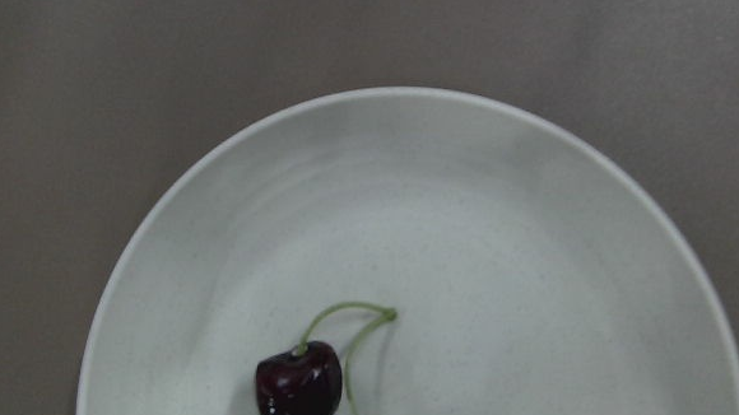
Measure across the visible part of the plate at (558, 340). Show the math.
Actual span ≈ 18.5 cm
Edge pixels: (110, 281), (709, 281)
Span in pixels = 709 - 110 = 599 px
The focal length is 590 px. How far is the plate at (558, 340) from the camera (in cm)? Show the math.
Depth = focal length × actual span / span in pixels = 590 × 18.5 / 599 = 18.2 cm
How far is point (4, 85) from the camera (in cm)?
24.0
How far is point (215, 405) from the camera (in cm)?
20.1
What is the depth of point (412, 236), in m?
0.207
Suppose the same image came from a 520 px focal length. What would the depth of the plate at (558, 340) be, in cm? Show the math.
Depth = focal length × actual span / span in pixels = 520 × 18.5 / 599 = 16.1 cm
